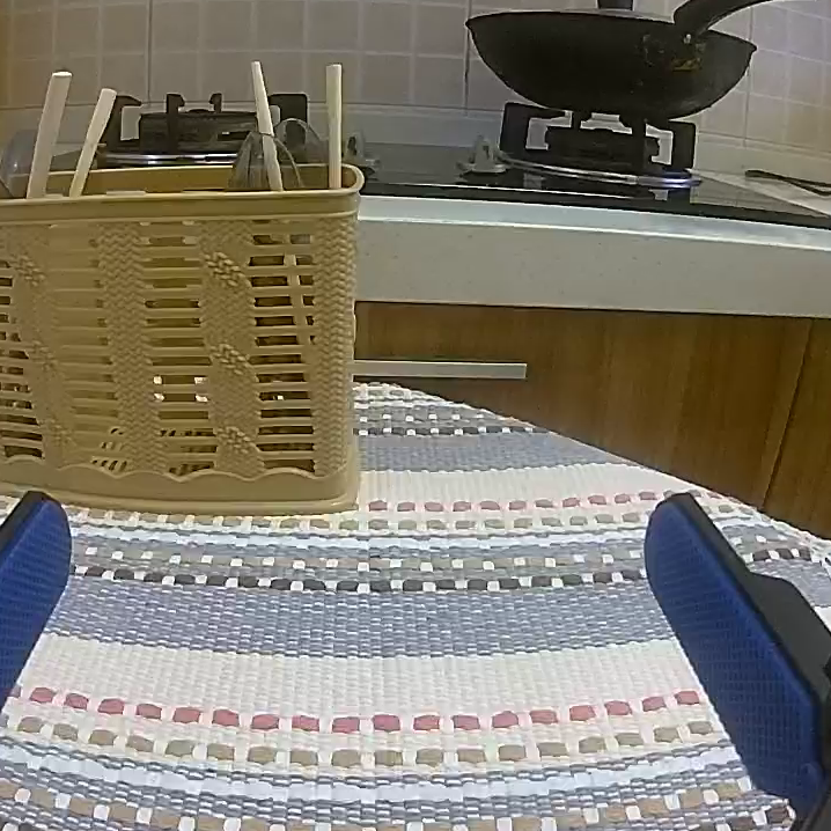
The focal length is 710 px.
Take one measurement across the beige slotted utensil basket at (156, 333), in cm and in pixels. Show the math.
True size ≈ 16.3 cm
Edges: (146, 510), (150, 168)
Size in the image = √((150 − 146)² + (510 − 168)²) = 342 px
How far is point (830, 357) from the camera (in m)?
0.46
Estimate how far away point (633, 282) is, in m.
0.42
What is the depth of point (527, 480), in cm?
33.8
